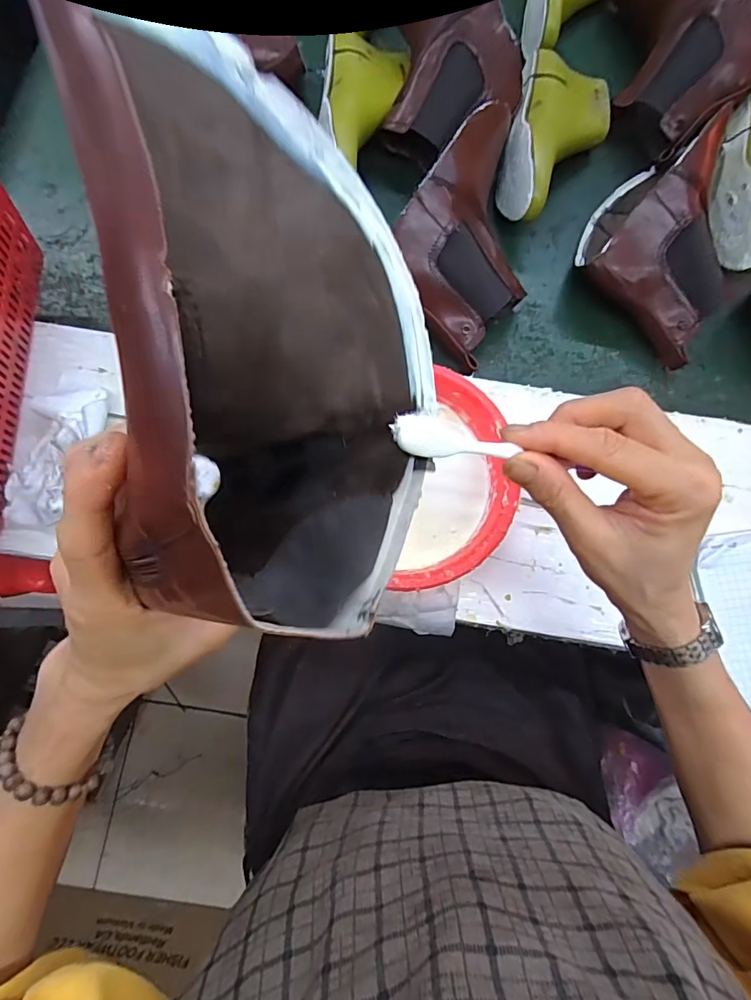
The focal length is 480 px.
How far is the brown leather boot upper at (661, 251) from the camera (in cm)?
51.1
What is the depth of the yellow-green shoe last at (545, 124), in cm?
54.9
